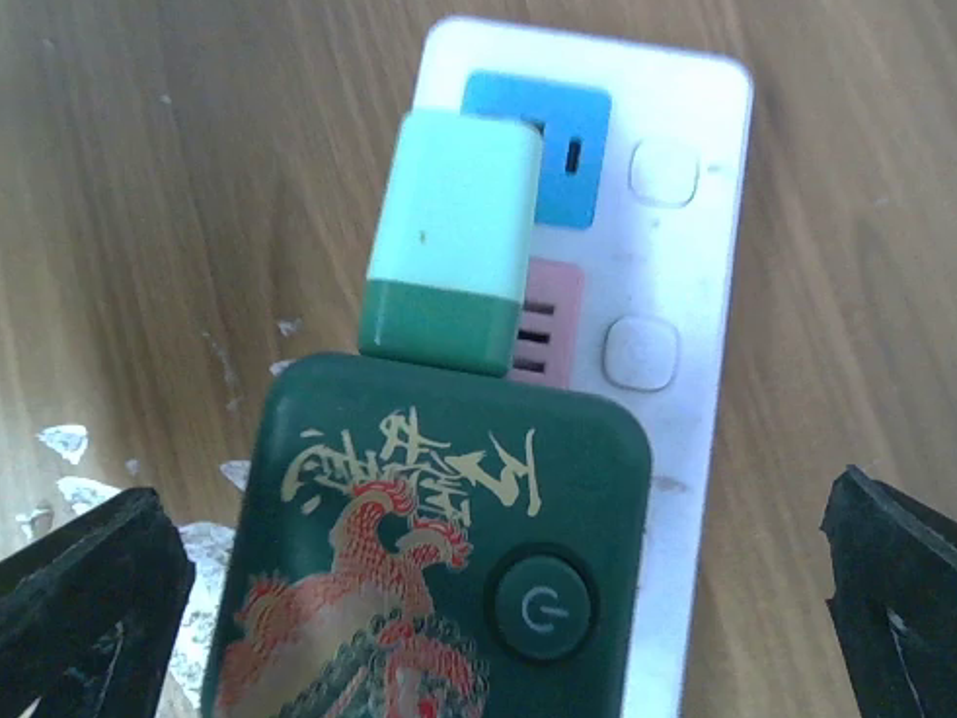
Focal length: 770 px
check: width of the white button located at (x=640, y=350) < 3cm?
Yes
